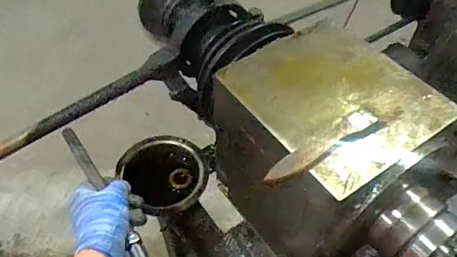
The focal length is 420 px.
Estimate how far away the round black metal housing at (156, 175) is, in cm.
63.1
